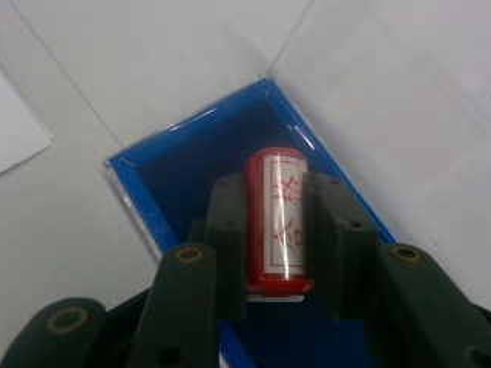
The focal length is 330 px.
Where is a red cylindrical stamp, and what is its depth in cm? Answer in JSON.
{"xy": [276, 166], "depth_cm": 9.5}
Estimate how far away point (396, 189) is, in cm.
16.4
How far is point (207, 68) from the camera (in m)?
0.177
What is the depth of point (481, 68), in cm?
19.4
